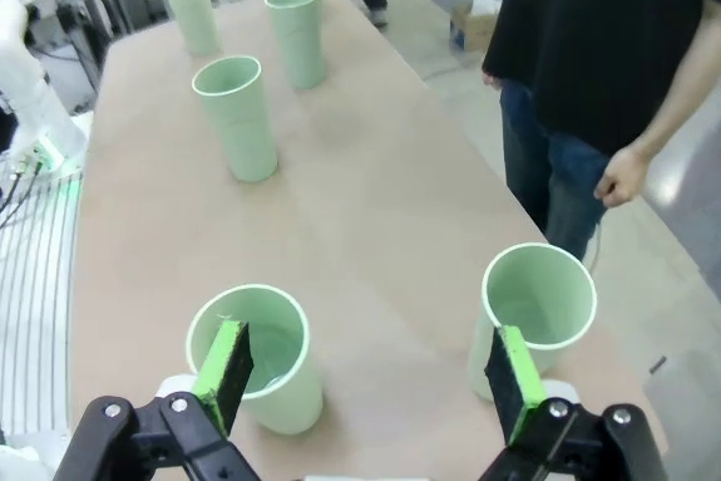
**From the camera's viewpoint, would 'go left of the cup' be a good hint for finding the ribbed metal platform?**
yes

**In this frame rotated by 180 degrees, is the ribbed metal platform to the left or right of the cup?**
right

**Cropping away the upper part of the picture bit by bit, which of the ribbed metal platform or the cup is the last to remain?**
the ribbed metal platform

